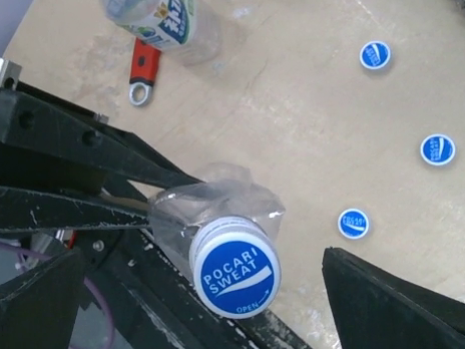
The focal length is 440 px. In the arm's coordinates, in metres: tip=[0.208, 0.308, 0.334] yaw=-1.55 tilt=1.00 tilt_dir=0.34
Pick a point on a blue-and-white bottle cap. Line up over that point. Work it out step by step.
Blue-and-white bottle cap: pixel (233, 259)
Going straight down, the gripper lands at: (203, 261)
Offset right in the picture ≈ 0.011 m
Offset up in the picture ≈ 0.001 m
Picture right, in the arm's axes = (cos(yaw), sin(yaw)) = (cos(-1.55), sin(-1.55)) = (0.021, -1.000)
Picture up, in the arm's axes = (-sin(yaw), cos(yaw)) = (1.000, 0.021)
Move = offset right × picture right + offset up × picture up = 0.011 × (0.021, -1.000) + 0.001 × (1.000, 0.021) = (0.001, -0.011) m
Target = tip + move = (0.208, 0.308) + (0.001, -0.011) = (0.209, 0.297) m
Distance to move = √(0.001² + (-0.011)²) = 0.011 m
Lined up before the move (within 0.02 m)? 0.011 < 0.02, so yes
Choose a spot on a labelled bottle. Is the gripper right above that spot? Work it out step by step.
Labelled bottle: pixel (150, 3)
Going straight down, the gripper lands at: (203, 261)
Offset right in the picture ≈ -0.135 m
Offset up in the picture ≈ 0.217 m
Picture right, in the arm's axes = (cos(yaw), sin(yaw)) = (cos(-1.55), sin(-1.55)) = (0.021, -1.000)
Picture up, in the arm's axes = (-sin(yaw), cos(yaw)) = (1.000, 0.021)
Move = offset right × picture right + offset up × picture up = -0.135 × (0.021, -1.000) + 0.217 × (1.000, 0.021) = (0.214, 0.140) m
Target = tip + move = (0.208, 0.308) + (0.214, 0.140) = (0.422, 0.448) m
Distance to move = √(0.214² + 0.140²) = 0.256 m
Lined up (within 0.02 m)? 0.256 ≥ 0.02, so no
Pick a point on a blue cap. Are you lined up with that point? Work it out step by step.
Blue cap: pixel (375, 55)
Going straight down, the gripper lands at: (203, 261)
Offset right in the picture ≈ 0.044 m
Offset up in the picture ≈ 0.183 m
Picture right, in the arm's axes = (cos(yaw), sin(yaw)) = (cos(-1.55), sin(-1.55)) = (0.021, -1.000)
Picture up, in the arm's axes = (-sin(yaw), cos(yaw)) = (1.000, 0.021)
Move = offset right × picture right + offset up × picture up = 0.044 × (0.021, -1.000) + 0.183 × (1.000, 0.021) = (0.184, -0.040) m
Target = tip + move = (0.208, 0.308) + (0.184, -0.040) = (0.392, 0.268) m
Distance to move = √(0.184² + (-0.040)²) = 0.188 m
Lined up (within 0.02 m)? 0.188 ≥ 0.02, so no
